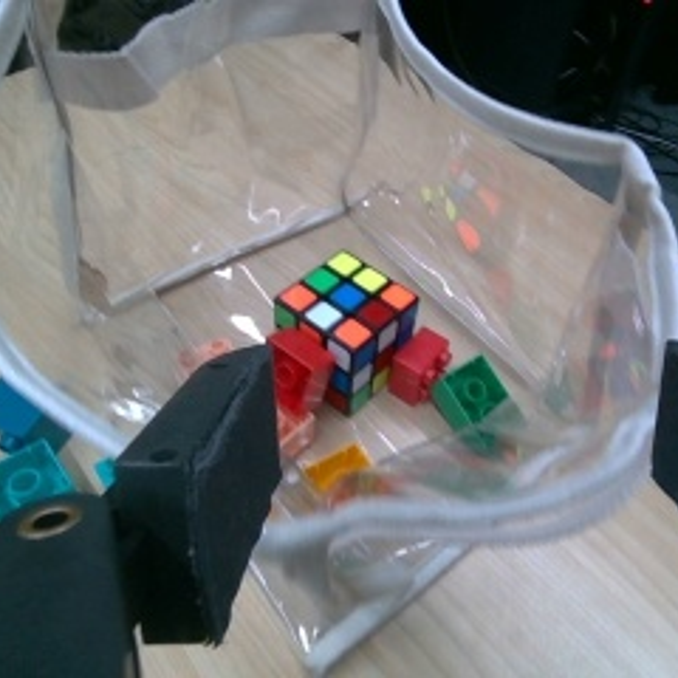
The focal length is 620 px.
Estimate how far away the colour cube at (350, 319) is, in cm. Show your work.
Real size ~ 7.1 cm
Endpoints: (315, 268), (389, 375)
Size in pixels = sqrt((389 - 315)**2 + (375 - 268)**2) = 130 px
Depth = focal length * real size / size in pixels = 620 * 7.1 / 130 = 33.9 cm
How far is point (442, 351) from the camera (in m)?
0.345
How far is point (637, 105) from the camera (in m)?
2.053
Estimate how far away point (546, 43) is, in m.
1.577
